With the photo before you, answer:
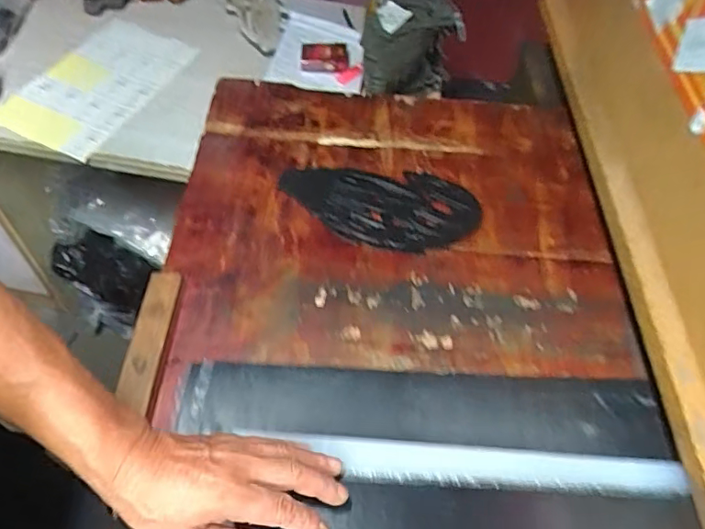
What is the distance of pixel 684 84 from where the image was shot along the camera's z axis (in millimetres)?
538

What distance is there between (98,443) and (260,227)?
0.334 meters

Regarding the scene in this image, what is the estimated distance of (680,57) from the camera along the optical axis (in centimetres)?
54.1

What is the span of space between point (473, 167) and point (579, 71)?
0.762ft

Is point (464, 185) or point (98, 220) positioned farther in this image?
point (98, 220)

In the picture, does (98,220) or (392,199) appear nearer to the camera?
(392,199)

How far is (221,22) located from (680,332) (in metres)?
1.026

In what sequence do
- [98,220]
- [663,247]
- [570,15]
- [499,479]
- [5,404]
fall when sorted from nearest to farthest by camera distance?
[5,404], [499,479], [663,247], [570,15], [98,220]

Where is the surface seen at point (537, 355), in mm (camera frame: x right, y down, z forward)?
(203, 100, 573)

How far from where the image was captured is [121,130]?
0.899 metres

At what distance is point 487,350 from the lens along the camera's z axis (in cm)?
57.2

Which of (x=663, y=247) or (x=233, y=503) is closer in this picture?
(x=233, y=503)

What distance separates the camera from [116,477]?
14.37 inches

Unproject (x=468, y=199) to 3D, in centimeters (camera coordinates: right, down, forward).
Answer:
(15.1, -8.4, 68.1)

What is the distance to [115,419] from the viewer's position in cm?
38.5

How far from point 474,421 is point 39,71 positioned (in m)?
0.991

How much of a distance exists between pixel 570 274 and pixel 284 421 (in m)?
0.382

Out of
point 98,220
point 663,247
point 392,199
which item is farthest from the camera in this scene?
point 98,220

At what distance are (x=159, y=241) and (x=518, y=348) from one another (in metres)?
0.890

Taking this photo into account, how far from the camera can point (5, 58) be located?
98.3cm

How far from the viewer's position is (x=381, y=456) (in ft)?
1.537

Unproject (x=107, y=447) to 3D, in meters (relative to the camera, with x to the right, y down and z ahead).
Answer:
(-0.173, 0.129, 0.369)

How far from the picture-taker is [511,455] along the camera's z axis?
0.478 metres
